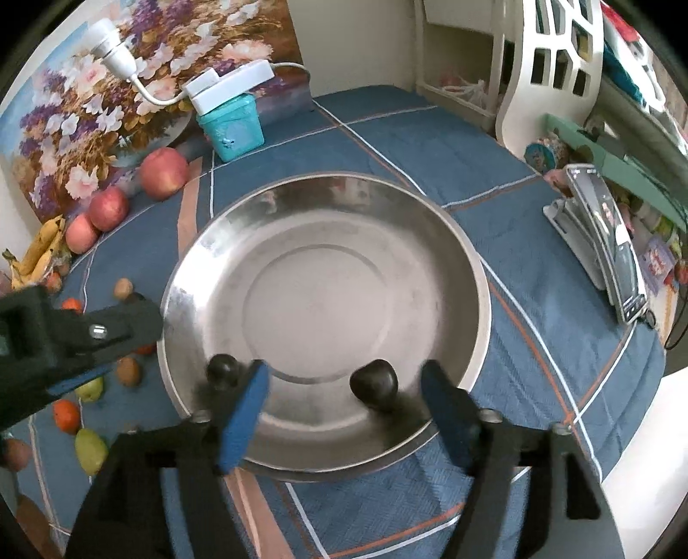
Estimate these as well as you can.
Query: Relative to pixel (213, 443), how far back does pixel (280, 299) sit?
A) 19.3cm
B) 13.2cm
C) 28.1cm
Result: B
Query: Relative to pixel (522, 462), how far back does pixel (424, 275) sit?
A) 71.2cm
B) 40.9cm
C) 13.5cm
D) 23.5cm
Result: C
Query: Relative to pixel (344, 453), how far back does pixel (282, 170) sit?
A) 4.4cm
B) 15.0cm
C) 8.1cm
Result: B
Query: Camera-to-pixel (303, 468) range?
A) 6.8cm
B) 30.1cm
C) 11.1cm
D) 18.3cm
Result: C
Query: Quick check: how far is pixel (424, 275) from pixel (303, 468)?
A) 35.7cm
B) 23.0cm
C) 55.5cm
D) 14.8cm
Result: D
